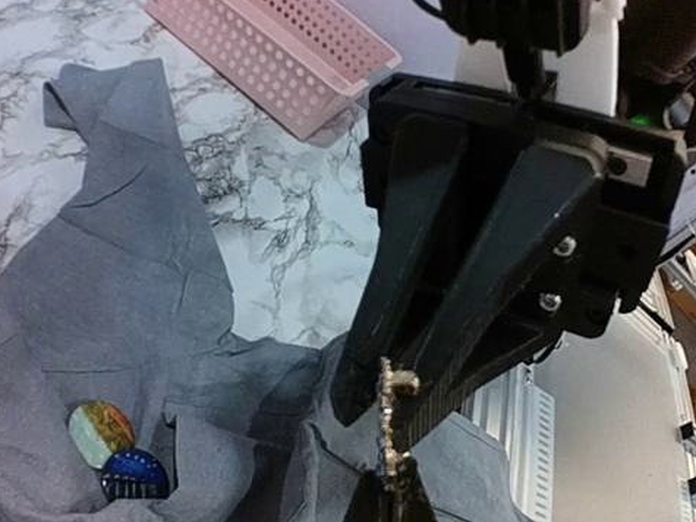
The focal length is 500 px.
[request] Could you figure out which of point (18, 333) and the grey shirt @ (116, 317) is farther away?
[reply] The grey shirt @ (116, 317)
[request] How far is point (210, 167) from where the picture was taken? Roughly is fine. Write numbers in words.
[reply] Forty-five centimetres
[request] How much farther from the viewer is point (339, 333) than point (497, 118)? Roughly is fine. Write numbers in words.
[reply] Thirty centimetres
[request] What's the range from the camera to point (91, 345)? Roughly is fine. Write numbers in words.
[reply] Thirty centimetres
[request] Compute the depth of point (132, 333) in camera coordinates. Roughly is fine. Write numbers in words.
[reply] Thirty-two centimetres
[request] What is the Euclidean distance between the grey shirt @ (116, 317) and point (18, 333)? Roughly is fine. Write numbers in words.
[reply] Eight centimetres
